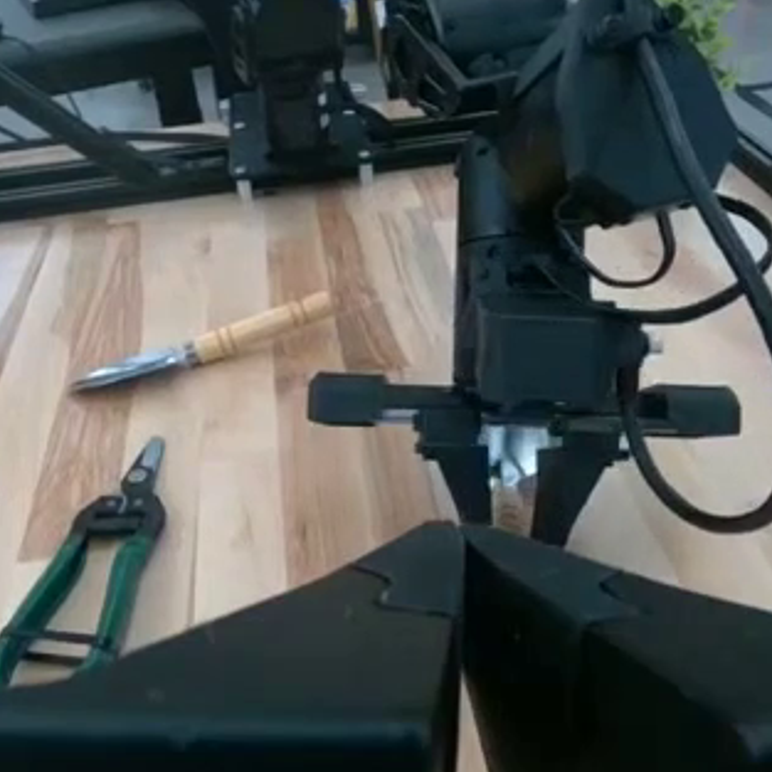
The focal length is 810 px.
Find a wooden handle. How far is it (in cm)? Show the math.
Pixel: (225, 341)
Endpoints: (197, 352), (332, 302)
Size in the image = √((332 - 197)² + (352 - 302)²) = 144 px
True size ≈ 9.4 cm
Depth = focal length × true size / size in the image = 810 × 9.4 / 144 = 52.9 cm
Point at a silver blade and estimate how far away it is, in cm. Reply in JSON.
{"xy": [161, 358], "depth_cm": 49.9}
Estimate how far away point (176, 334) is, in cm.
54.1
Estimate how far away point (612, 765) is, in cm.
6.1
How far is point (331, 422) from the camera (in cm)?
35.1
